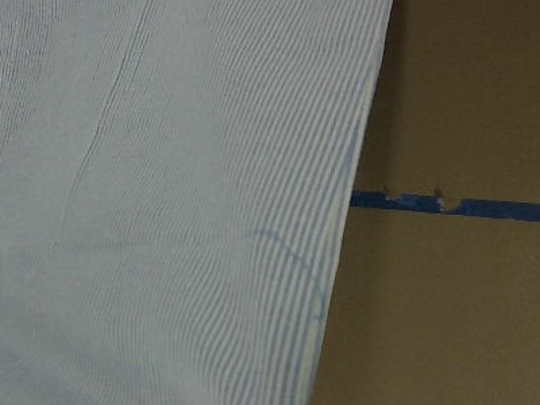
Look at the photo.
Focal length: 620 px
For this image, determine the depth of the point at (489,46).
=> The depth is 31.0 cm.
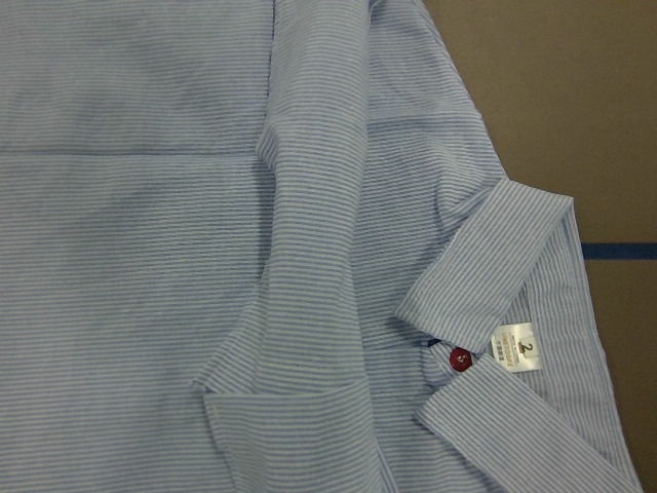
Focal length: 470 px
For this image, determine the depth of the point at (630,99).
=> The depth is 29.6 cm.
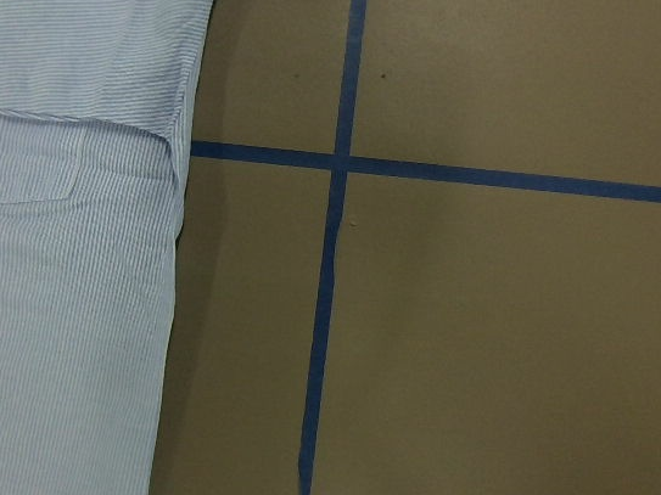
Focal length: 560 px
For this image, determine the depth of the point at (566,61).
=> The depth is 35.6 cm.
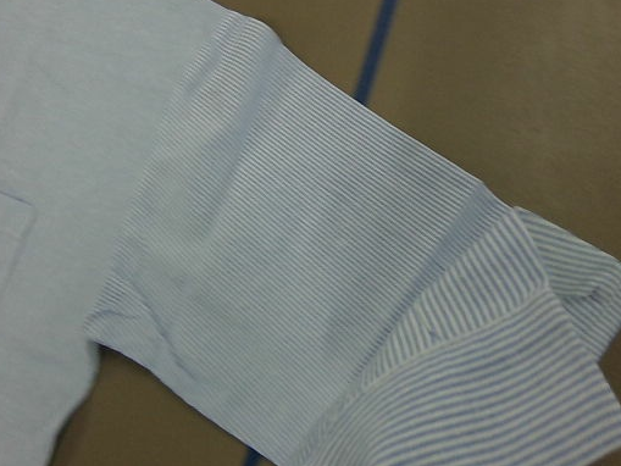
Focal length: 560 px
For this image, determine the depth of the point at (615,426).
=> The depth is 16.8 cm.
